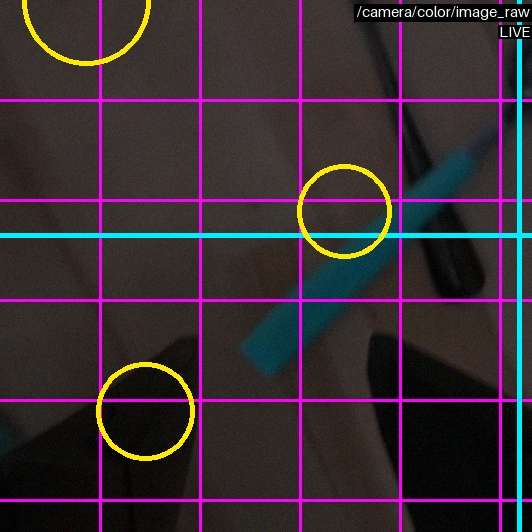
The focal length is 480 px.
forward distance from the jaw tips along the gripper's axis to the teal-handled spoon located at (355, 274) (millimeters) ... 73
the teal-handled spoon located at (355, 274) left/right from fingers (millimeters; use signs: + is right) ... 33
